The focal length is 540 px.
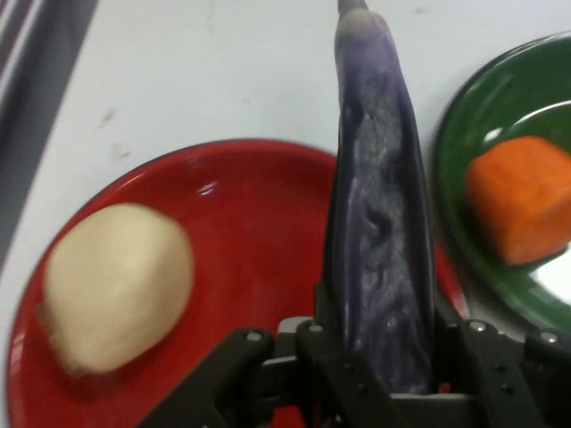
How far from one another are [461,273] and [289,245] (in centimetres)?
10.2

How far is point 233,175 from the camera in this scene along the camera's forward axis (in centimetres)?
34.7

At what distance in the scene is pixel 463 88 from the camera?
33.5 cm

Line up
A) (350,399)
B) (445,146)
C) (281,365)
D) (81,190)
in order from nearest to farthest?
1. (350,399)
2. (281,365)
3. (445,146)
4. (81,190)

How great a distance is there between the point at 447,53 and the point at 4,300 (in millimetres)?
342

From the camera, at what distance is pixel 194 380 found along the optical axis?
4.48 inches

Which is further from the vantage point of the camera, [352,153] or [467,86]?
[467,86]

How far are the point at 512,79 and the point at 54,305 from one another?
0.981 feet

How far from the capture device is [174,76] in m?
0.415

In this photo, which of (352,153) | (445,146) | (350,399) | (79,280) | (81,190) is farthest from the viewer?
(81,190)

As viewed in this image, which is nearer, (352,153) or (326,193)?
(352,153)

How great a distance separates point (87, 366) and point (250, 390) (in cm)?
17.8

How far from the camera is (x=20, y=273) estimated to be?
354mm

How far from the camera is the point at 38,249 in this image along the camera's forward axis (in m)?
0.360

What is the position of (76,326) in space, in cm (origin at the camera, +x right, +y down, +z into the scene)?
(-10.3, 5.6, 26.8)

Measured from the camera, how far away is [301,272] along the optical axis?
1.057 feet

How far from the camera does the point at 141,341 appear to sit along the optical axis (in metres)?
0.283

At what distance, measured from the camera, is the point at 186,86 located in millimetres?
408

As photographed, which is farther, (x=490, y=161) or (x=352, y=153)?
(x=490, y=161)

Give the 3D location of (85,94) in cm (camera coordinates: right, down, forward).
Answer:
(-15.4, -9.2, 41.8)

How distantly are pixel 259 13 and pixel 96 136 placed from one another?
160mm

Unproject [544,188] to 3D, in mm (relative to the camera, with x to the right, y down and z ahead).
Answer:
(125, -12, 264)

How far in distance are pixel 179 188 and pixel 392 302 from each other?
0.727 ft
